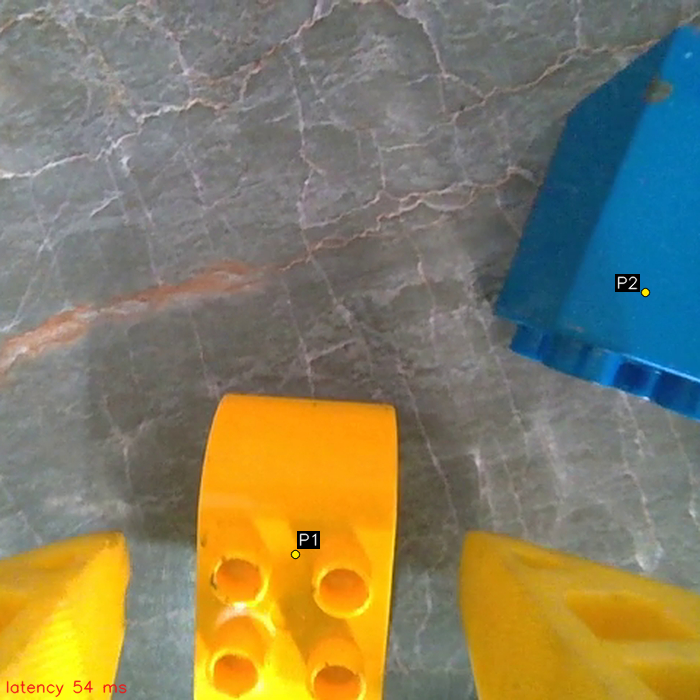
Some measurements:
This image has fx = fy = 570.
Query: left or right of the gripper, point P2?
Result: right
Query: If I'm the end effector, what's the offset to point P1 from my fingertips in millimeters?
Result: left by 0 millimeters, up by 4 millimeters, back by 3 millimeters
